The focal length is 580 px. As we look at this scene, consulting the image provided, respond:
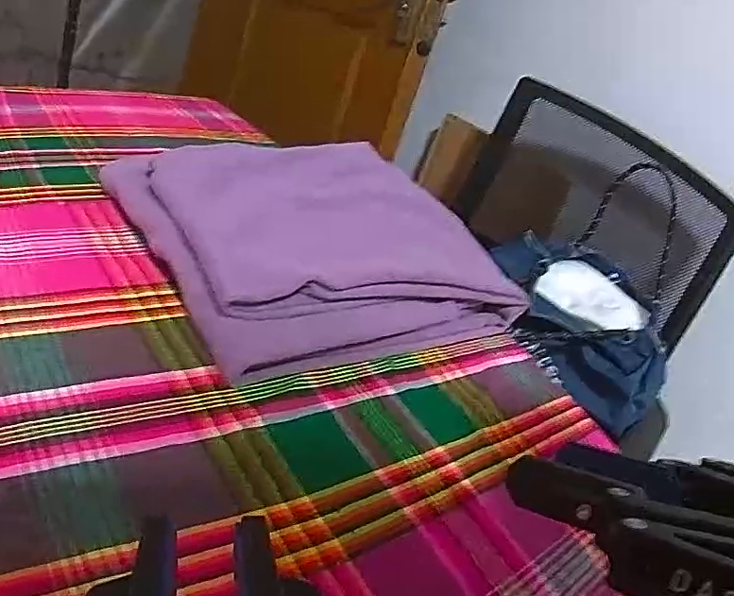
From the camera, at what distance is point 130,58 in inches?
62.17

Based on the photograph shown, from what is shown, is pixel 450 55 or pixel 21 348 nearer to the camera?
pixel 21 348

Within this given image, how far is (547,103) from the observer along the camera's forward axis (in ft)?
2.880

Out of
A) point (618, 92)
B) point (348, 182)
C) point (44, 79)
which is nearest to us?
point (348, 182)

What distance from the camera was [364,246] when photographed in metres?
0.321

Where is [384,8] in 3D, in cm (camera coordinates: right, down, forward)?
(5.7, -49.7, 91.4)

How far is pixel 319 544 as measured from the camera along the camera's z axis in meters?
0.193

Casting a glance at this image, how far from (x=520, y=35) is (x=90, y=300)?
41.07 inches

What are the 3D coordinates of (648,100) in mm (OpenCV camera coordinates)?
(495, -339, 865)

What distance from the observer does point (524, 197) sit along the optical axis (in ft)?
2.976

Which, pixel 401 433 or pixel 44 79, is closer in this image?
pixel 401 433

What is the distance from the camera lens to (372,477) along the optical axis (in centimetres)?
23.2

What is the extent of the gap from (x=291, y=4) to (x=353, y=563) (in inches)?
48.45

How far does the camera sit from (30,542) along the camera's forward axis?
0.145 metres

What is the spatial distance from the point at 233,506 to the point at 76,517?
0.056m

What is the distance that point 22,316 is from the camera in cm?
22.9

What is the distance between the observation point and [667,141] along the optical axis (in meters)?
0.848

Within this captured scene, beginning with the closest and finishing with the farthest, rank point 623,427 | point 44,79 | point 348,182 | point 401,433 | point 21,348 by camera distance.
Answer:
point 21,348, point 401,433, point 348,182, point 623,427, point 44,79

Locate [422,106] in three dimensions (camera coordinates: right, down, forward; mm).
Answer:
(141, -425, 1249)

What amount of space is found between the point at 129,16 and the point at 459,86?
1013 mm

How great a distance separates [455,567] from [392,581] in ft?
0.101

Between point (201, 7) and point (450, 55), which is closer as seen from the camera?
point (450, 55)

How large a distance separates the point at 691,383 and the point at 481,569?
0.789 metres
